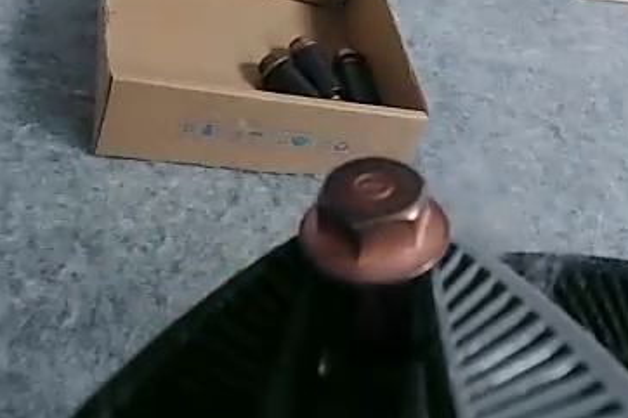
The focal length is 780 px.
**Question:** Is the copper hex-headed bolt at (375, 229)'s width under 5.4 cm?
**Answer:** yes

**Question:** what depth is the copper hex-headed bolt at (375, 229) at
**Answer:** 4.6 in

